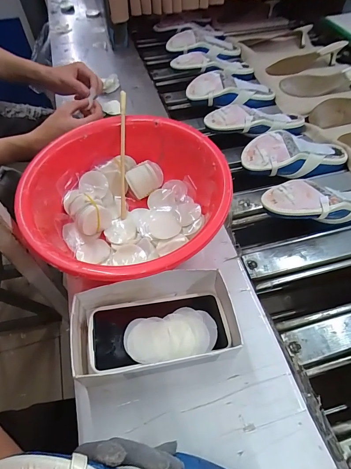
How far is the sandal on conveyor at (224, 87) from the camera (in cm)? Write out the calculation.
Opposite edges: (185, 92), (275, 94)
Actual span ≈ 22.1 cm
Span in the image = √((275 − 185)² + (94 − 92)²) = 90 px
Focal length ≈ 300 px
Distance = focal length × actual span ÷ span in the image = 300 × 22.1 ÷ 90 = 73.7 cm
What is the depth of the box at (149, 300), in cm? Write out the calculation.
Opposite edges: (70, 339), (233, 307)
Actual span ≈ 20.6 cm
Span in the image = √((233 − 70)² + (339 − 307)²) = 166 px
Distance = focal length × actual span ÷ span in the image = 300 × 20.6 ÷ 166 = 37.2 cm
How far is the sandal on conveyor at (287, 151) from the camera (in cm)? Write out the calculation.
Opposite edges: (244, 148), (345, 166)
Actual span ≈ 20.4 cm
Span in the image = √((345 − 244)² + (166 − 148)²) = 103 px
Distance = focal length × actual span ÷ span in the image = 300 × 20.4 ÷ 103 = 59.4 cm
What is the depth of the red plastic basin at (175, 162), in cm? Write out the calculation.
Opposite edges: (14, 197), (233, 195)
Actual span ≈ 32.1 cm
Span in the image = √((233 − 14)² + (197 − 195)²) = 219 px
Distance = focal length × actual span ÷ span in the image = 300 × 32.1 ÷ 219 = 44.0 cm
